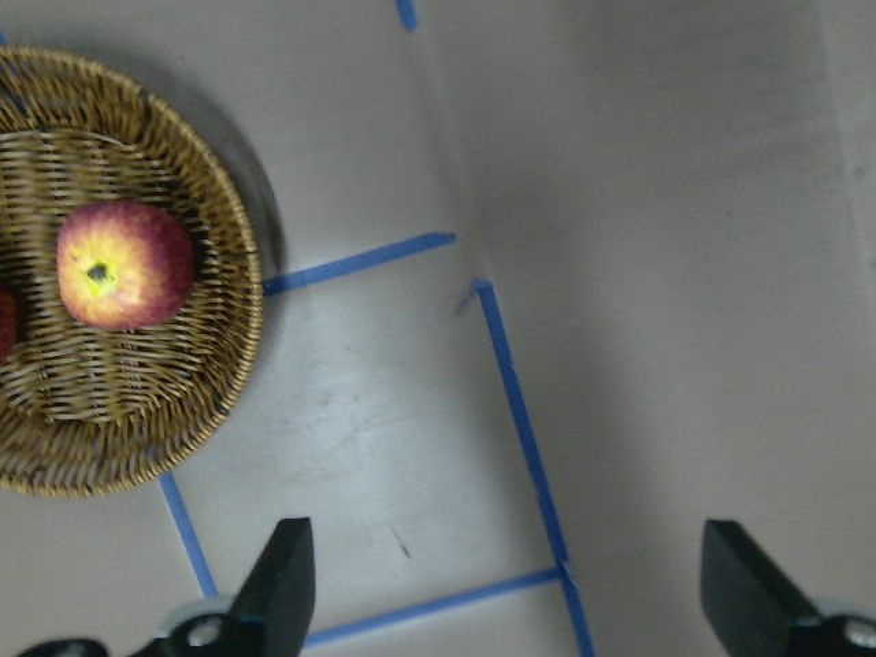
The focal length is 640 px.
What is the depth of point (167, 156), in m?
0.367
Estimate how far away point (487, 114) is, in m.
0.377
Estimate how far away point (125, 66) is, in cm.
36.8
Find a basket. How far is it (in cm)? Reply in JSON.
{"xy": [104, 409], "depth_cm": 39.9}
